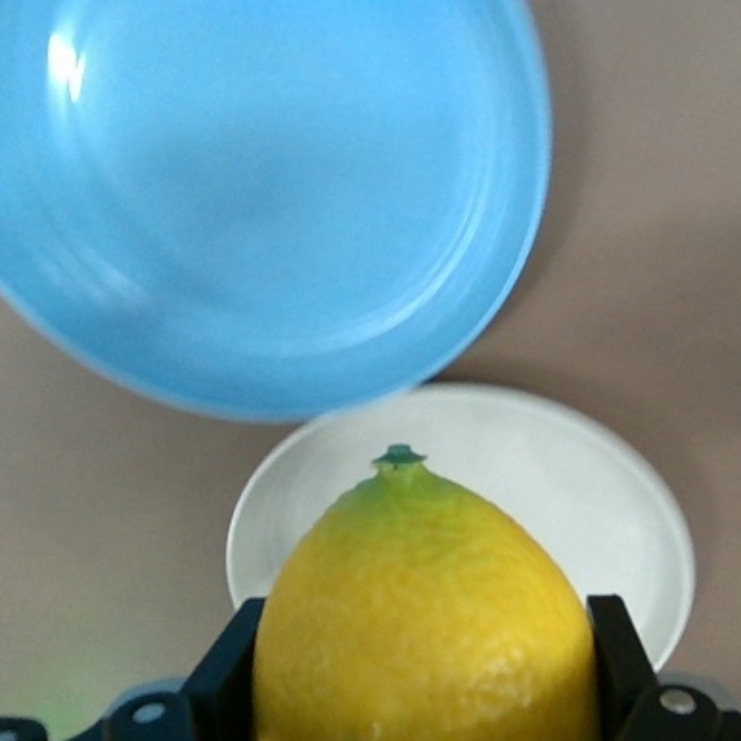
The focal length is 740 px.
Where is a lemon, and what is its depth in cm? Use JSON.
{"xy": [426, 678], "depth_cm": 11.3}
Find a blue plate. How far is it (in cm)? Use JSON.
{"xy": [230, 133], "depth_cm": 25.6}
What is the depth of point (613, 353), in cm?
29.8
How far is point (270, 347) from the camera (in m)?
0.291
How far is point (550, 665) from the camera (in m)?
0.122
